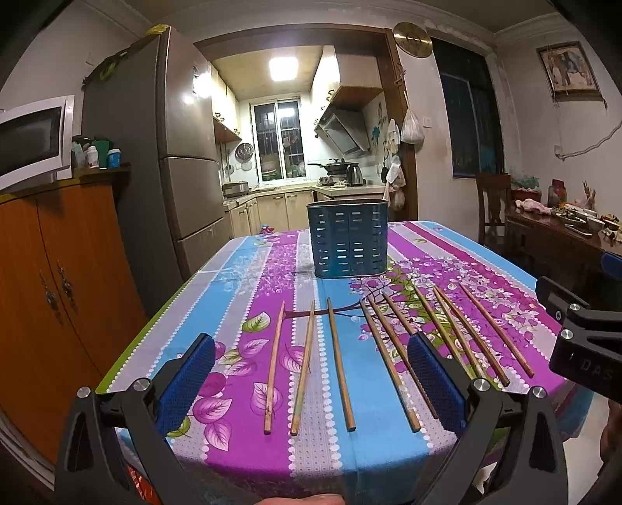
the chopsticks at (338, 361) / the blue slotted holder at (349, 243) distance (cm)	24.2
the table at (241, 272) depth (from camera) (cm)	55.3
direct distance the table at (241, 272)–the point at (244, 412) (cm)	38.8
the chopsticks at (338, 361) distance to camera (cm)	25.8
